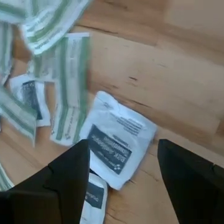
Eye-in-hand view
the squarish white packet seen at (116, 146) sideways correction (centimetres; use signs: + is left):
0.4
the squarish white packet seen at (116, 146) camera distance (centimetres):
14.1
